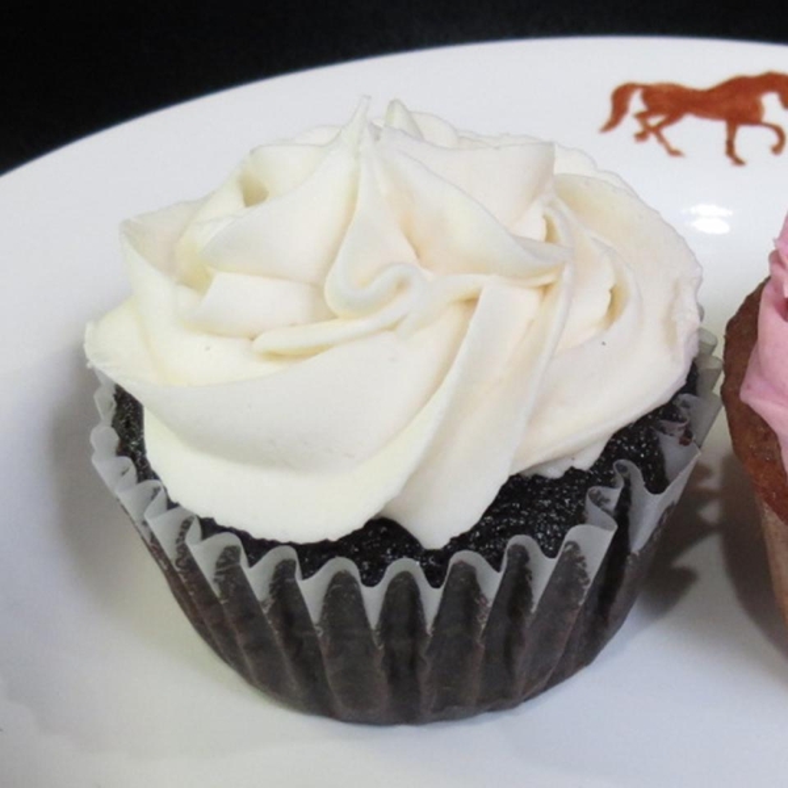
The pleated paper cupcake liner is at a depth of 241 mm.
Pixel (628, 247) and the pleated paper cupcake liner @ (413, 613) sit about 54 mm from each other.
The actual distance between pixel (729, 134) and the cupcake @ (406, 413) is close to 120 mm.
